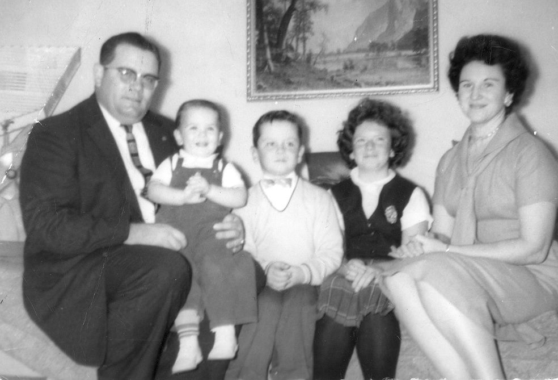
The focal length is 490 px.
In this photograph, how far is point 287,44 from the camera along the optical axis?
2689 millimetres

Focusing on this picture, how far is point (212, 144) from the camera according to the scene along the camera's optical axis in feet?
6.29

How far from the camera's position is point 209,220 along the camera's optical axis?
6.10 ft

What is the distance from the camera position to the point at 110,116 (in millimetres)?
2008

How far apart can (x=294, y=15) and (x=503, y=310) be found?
1.86 m

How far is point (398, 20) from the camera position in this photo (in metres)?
2.61

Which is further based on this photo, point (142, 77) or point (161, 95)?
point (161, 95)

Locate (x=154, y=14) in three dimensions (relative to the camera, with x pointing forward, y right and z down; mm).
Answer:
(2740, -693, -976)

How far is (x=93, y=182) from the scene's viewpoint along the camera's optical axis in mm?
1824

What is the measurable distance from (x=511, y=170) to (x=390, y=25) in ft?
3.95

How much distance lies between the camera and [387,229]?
201 cm

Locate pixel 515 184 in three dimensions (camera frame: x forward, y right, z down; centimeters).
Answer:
(173, 83, -2)

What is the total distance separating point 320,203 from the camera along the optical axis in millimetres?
1991

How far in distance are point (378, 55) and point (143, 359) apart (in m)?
1.92

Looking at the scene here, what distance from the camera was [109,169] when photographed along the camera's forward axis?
186 centimetres

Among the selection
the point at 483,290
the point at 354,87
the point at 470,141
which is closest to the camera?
the point at 483,290

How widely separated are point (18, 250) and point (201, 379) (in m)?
1.01

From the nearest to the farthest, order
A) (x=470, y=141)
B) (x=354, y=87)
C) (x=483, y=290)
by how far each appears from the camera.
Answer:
(x=483, y=290), (x=470, y=141), (x=354, y=87)

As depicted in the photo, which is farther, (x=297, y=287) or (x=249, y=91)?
(x=249, y=91)

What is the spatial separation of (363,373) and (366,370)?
0.09 feet

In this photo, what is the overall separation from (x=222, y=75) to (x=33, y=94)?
0.96 meters

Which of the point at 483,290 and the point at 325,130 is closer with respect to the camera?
the point at 483,290

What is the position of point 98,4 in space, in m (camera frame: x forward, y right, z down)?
(2.66, -0.97, -1.00)
